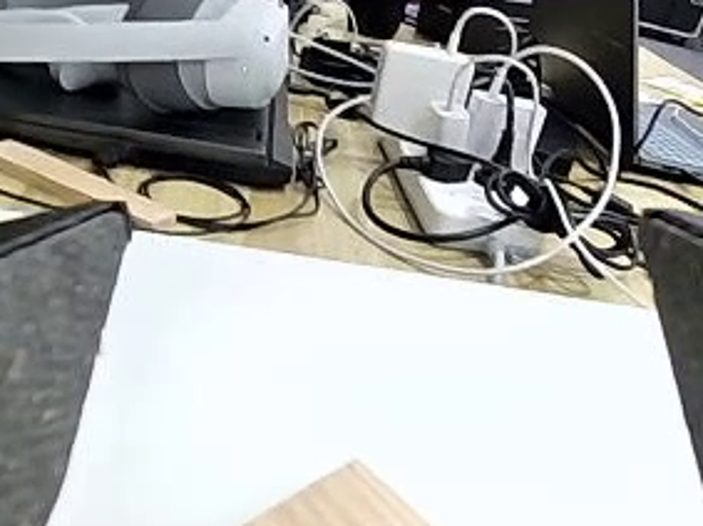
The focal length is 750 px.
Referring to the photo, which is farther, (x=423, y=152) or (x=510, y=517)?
(x=423, y=152)

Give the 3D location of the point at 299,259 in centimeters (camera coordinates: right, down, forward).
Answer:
(-3.1, -0.3, 45.2)

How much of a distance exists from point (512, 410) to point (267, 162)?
25.9 cm

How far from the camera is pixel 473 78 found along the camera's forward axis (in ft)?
1.995

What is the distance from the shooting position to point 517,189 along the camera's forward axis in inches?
21.04

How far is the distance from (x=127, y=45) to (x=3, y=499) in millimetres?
469

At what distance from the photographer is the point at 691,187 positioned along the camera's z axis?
791mm

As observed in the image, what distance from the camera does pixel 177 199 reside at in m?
0.500

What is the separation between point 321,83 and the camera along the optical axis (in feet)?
2.624

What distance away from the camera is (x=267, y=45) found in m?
0.530

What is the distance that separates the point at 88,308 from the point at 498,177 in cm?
46.0

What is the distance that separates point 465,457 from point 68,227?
0.913ft

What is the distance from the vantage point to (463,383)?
0.381 m

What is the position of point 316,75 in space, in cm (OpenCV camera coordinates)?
(-3.6, -19.4, 76.0)

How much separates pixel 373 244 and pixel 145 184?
0.517 ft

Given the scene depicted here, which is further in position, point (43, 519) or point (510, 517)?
point (510, 517)

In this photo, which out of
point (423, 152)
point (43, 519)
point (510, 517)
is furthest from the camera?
point (423, 152)

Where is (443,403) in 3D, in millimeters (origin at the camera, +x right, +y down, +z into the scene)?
(44, 67, 364)

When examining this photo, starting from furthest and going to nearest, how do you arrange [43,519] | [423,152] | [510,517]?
[423,152] → [510,517] → [43,519]

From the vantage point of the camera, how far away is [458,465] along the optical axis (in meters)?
0.331

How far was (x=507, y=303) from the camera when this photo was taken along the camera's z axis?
1.519ft

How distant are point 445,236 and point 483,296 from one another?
0.201ft
